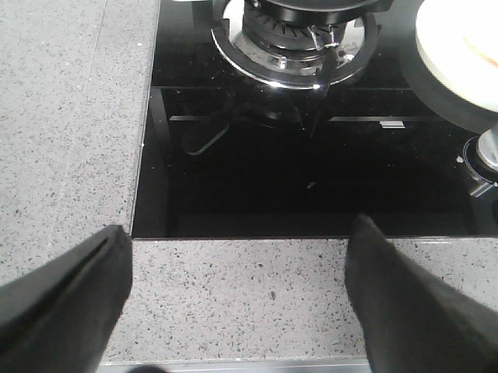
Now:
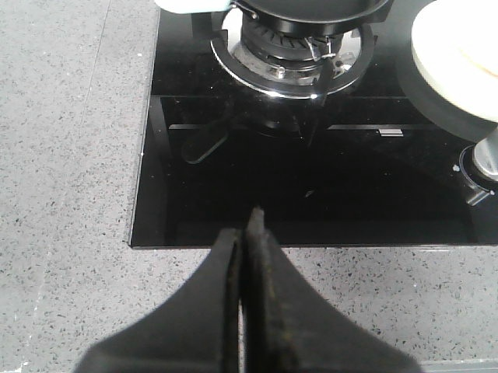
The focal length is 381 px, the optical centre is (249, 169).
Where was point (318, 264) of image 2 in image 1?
[320, 256]
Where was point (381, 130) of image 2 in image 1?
[382, 123]
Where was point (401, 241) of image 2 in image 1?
[404, 233]
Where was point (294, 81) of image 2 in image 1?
[296, 72]
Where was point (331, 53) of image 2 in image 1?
[334, 42]
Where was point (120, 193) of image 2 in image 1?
[120, 184]
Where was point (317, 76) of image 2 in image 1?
[319, 66]
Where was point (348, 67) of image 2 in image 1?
[351, 57]
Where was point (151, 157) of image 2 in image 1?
[151, 148]
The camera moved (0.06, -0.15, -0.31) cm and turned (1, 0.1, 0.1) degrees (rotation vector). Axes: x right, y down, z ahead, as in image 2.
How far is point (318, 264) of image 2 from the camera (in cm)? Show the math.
Match in image 1: (320, 256)
Lens distortion: small
Without the rotation = (320, 256) rotated by (-1, -0.1, -0.1) degrees = (320, 263)
Shift in x = 320 - 318 = 2 px, too small to triangulate
Depth ≈ 30.1 cm
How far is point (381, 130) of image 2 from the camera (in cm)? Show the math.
Match in image 1: (382, 123)
Lens distortion: small
Without the rotation = (382, 123) rotated by (-1, -0.1, -0.1) degrees = (381, 130)
Shift in x = 381 - 381 = 0 px, too small to triangulate
Depth ≈ 36.9 cm
